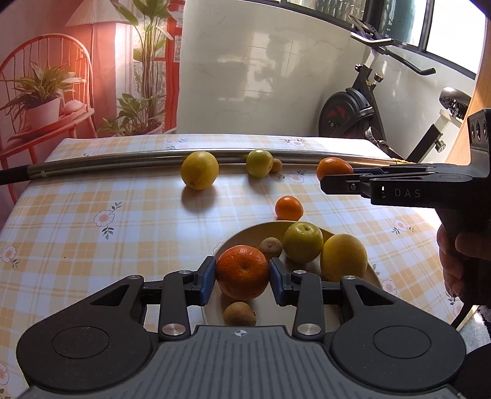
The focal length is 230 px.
- shallower of the cream plate and the large yellow fruit @ (200, 166): cream plate
- the large yellow fruit @ (200, 166) est. width (cm): 5.2
- the small brown fruit @ (239, 313) depth from viewpoint (cm): 17.7
